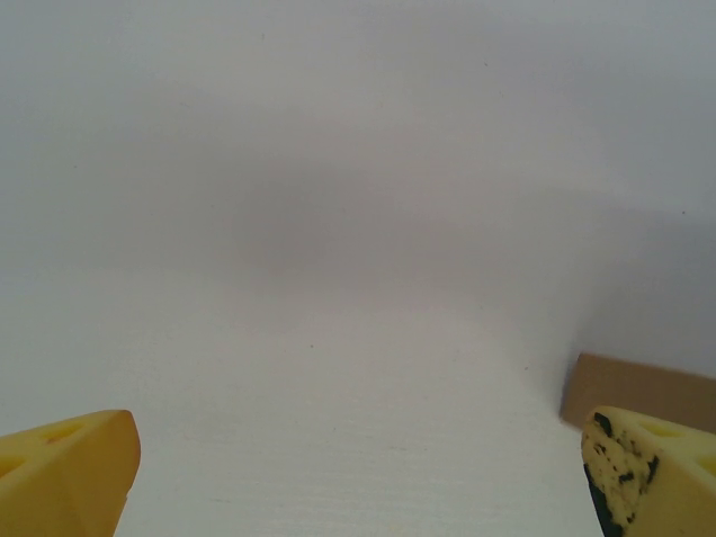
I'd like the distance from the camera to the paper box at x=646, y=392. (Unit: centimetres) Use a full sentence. In this image, the depth of the paper box at x=646, y=392 is roughly 25.8 centimeters.
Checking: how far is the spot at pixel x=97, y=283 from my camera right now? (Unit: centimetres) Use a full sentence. From where the picture was taken, the spot at pixel x=97, y=283 is about 21.5 centimeters away.
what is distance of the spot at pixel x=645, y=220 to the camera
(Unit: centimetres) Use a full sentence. From the lens, the spot at pixel x=645, y=220 is about 28.7 centimeters away.
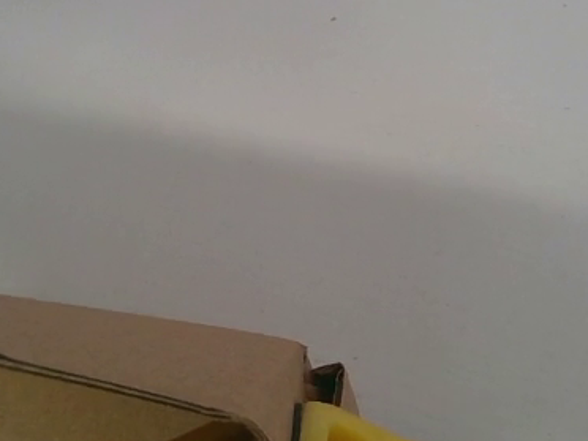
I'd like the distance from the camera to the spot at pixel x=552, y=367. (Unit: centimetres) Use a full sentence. In this image, the depth of the spot at pixel x=552, y=367 is roughly 19.4 centimeters.
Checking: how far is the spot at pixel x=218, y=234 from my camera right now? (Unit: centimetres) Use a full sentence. From where the picture was taken, the spot at pixel x=218, y=234 is about 22.9 centimeters away.
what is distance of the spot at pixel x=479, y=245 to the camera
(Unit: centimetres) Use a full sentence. From the lens, the spot at pixel x=479, y=245 is about 21.2 centimeters away.
